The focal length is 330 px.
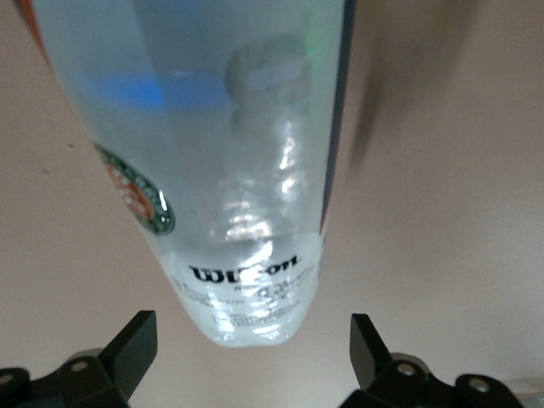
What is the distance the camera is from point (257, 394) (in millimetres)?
554

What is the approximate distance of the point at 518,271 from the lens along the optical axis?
0.280m

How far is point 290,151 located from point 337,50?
0.176ft

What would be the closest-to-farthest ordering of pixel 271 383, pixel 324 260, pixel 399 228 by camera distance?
pixel 399 228 < pixel 324 260 < pixel 271 383

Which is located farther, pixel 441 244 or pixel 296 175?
pixel 441 244

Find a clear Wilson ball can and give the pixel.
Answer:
[221,170]

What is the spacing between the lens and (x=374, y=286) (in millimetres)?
281

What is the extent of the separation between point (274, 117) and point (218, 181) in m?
0.020

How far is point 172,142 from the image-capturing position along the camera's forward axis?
7.1cm

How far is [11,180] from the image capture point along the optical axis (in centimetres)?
16.3

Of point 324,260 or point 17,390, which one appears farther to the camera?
point 324,260

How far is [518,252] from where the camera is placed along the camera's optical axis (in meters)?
0.255

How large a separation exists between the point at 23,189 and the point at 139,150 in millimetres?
136

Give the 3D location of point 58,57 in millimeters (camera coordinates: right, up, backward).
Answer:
(-45, 31, -68)

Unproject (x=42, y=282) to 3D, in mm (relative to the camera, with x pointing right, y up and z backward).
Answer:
(-169, -55, -237)

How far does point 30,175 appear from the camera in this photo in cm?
16.2

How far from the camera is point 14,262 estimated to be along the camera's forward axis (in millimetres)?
216

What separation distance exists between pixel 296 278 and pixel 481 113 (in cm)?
11.8
